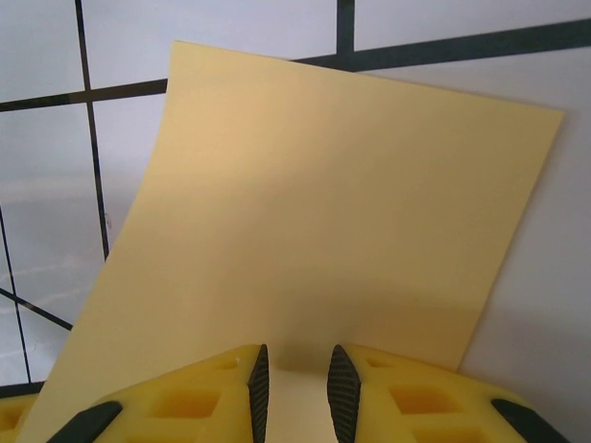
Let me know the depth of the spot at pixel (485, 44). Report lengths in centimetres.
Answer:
6.3 centimetres
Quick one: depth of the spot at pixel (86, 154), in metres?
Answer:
0.139 metres
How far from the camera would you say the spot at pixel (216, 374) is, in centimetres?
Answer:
7.4 centimetres
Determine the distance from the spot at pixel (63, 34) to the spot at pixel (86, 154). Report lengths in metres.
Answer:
0.042 metres
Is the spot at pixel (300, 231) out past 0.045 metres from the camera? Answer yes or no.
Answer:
Yes
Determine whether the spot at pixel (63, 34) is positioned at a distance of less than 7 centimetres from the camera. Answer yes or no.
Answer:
No
